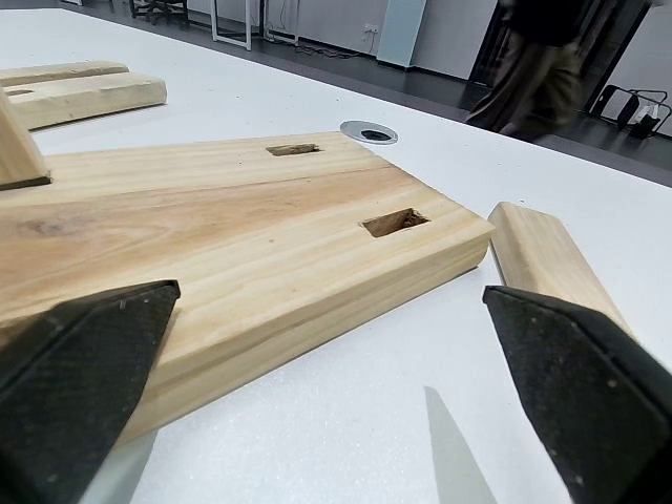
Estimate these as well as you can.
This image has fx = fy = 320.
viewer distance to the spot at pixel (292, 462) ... 9.2 cm.
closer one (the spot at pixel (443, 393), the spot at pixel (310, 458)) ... The spot at pixel (310, 458).
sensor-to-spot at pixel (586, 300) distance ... 13.4 cm.
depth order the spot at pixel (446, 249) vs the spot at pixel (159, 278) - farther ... The spot at pixel (446, 249).
